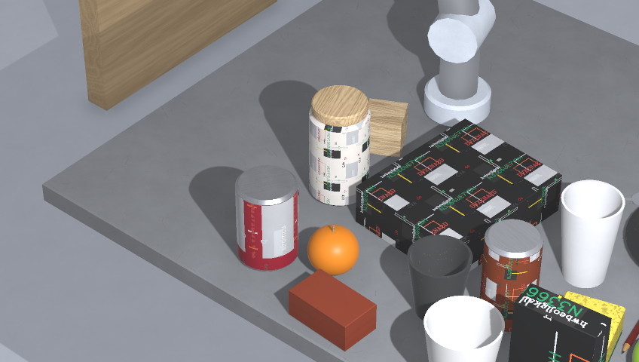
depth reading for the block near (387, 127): 2.28 meters
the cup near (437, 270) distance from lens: 2.08 meters
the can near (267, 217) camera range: 2.07 meters
